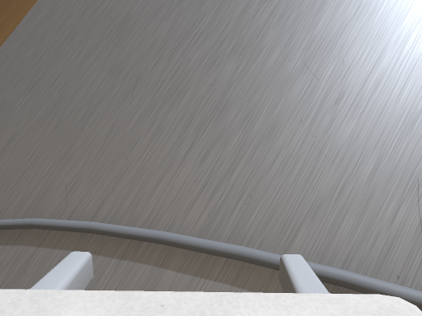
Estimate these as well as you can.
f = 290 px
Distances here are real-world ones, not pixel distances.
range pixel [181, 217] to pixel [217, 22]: 13.0cm
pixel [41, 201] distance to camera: 19.0cm
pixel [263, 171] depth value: 14.4cm
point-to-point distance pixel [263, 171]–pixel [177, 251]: 5.8cm
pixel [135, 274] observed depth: 14.8cm
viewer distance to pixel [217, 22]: 19.5cm
